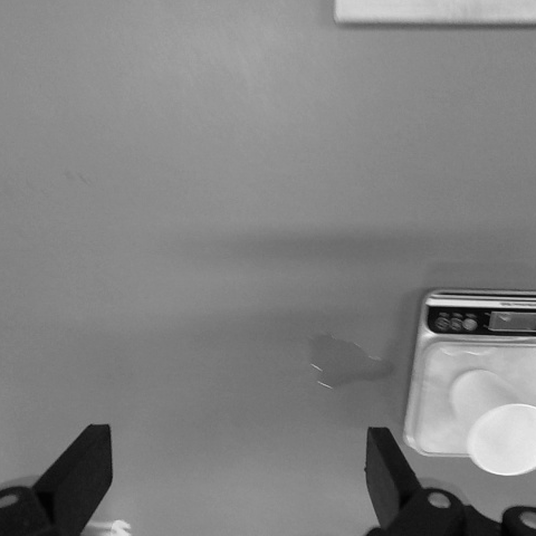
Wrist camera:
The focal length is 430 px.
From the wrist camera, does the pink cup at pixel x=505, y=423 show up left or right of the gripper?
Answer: right
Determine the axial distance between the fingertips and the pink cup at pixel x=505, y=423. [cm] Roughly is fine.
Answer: around 22 cm
